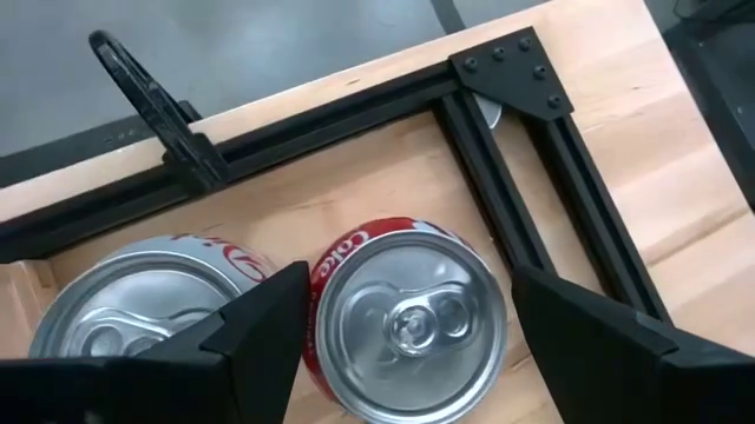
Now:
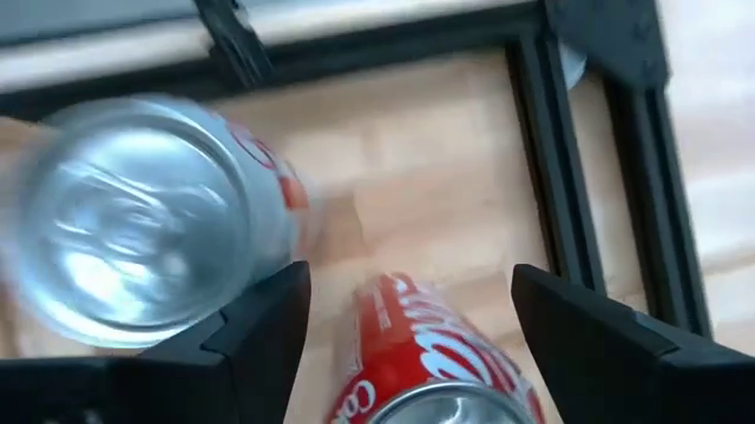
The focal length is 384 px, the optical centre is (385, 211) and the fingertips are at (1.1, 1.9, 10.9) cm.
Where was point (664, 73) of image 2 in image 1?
[567, 105]
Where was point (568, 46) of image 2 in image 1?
[483, 96]
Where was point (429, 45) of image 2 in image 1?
[366, 117]
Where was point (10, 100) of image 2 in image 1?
out of view
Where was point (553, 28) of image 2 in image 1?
[466, 84]
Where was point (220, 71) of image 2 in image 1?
[179, 179]
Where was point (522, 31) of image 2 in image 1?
[441, 90]
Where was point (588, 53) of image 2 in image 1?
[501, 99]
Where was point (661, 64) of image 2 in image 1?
[562, 97]
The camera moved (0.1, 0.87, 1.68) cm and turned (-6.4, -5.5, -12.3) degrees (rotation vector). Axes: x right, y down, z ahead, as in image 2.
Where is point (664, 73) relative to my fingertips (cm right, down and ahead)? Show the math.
Same point in image 1: (567, 105)
Lens distortion: small
With the camera's turn undone = (567, 105) rotated by (6.4, 5.5, 12.3) degrees = (647, 100)
Shift in y = 100 - 73 = 27 px
Pixels from centre = 100 - 211 = -111 px
Depth = (focal length * move down - pixels from centre * move ahead) / shift = (384 * 0.87 - (-111) * 1.68) / 27 = (334.08 - (-186.48)) / 27 = 520.56 / 27 = 19.3 cm
Right of the camera ~ 14.2 cm
Down from the camera ~ -7.0 cm
Offset = (right, down, depth) - fingertips = (14.2, -7.0, 19.3) - (1.1, 1.9, 10.9) = (13.1, -8.9, 8.4) cm
Between the fingers? no
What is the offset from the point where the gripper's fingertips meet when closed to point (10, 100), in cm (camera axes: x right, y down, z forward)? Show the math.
Same point in image 1: out of view, so can't triangulate
Depth by eye ~ 18.1 cm
Right of the camera ~ -17.9 cm
Down from the camera ~ -5.3 cm
Offset = (right, down, depth) - fingertips = (-17.9, -5.3, 18.1) - (1.1, 1.9, 10.9) = (-19.0, -7.2, 7.2) cm
Between the fingers? no
